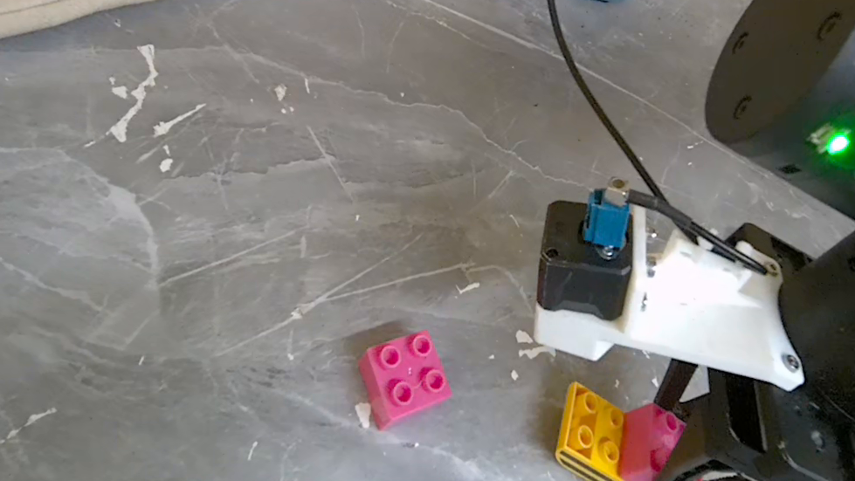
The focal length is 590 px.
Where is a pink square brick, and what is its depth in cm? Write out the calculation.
Position in the image: (405, 377)
Opposite edges: (368, 392), (440, 364)
Apparent size = √((440 - 368)² + (392 - 364)²) = 77 px
Actual size ≈ 3.4 cm
Depth = focal length · actual size / apparent size = 590 · 3.4 / 77 = 26.1 cm
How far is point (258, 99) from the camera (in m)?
0.32
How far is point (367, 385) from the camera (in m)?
0.26
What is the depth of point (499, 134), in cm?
38.3
